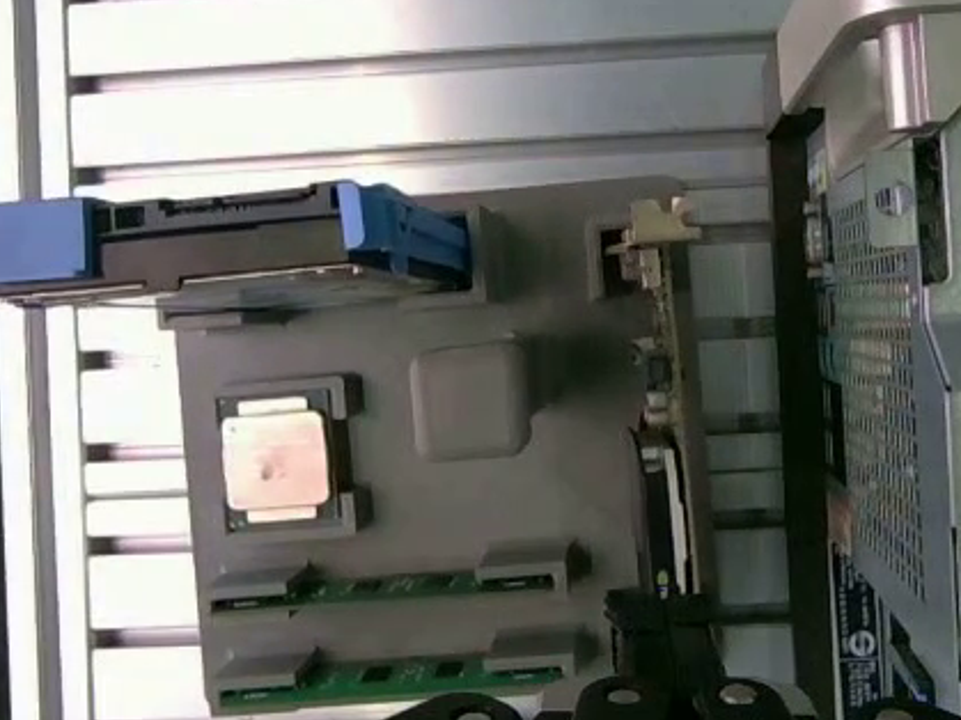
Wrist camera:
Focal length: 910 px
What would you say the width of the square silver processor chip near (276, 450) is (mm)?
43 millimetres
I'd like the distance from the camera to the square silver processor chip near (276, 450). I need it in mm.
362 millimetres
